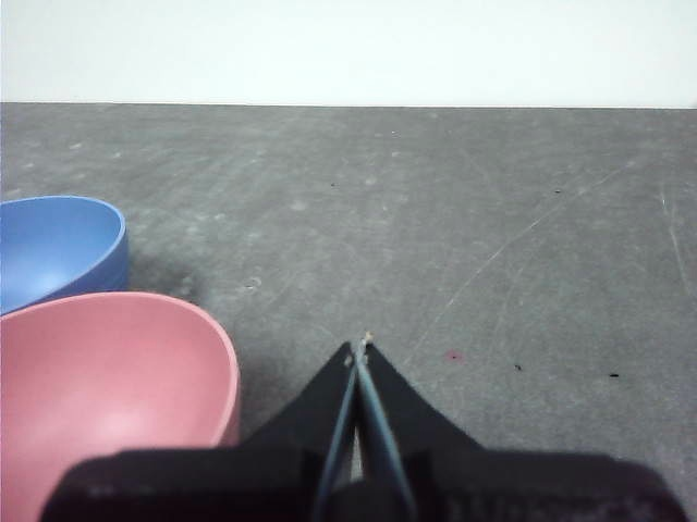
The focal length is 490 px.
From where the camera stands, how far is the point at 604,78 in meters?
0.697

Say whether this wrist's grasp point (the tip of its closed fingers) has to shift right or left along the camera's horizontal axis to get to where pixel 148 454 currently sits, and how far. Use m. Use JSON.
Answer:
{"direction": "left", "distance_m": 0.024}

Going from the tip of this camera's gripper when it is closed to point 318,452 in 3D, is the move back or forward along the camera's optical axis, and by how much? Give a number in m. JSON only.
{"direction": "back", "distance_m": 0.058}

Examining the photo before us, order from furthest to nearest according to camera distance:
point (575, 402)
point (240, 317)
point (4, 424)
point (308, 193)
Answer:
point (308, 193)
point (240, 317)
point (575, 402)
point (4, 424)

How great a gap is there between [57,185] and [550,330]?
1.730 feet

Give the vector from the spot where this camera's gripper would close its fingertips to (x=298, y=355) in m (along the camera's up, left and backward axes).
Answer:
(-0.035, 0.037, -0.176)

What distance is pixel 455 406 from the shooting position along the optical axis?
27.1 cm

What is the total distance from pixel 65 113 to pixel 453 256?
0.706 meters

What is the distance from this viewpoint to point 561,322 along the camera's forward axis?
323 millimetres

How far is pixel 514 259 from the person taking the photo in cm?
38.8

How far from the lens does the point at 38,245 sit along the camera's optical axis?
0.352 metres

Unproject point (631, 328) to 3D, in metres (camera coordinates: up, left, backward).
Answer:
(-0.045, -0.175, -0.315)

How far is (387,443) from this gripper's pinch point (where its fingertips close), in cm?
5.1

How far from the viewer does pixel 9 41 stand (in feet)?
2.616

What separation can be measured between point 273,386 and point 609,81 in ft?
2.170

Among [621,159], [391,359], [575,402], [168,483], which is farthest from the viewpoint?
[621,159]

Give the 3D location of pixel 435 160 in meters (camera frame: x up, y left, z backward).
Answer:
(0.115, -0.090, -0.568)

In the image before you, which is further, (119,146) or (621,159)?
(119,146)

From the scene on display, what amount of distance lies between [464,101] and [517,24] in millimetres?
122

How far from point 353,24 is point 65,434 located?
2.115 ft

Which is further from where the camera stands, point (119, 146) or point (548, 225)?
point (119, 146)

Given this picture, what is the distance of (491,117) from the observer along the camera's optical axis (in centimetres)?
68.9

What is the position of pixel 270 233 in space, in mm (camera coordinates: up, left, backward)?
(24, 78, -439)

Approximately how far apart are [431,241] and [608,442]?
208mm

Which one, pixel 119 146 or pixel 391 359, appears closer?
pixel 391 359

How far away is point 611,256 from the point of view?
385mm

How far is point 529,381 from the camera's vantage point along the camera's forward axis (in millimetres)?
283
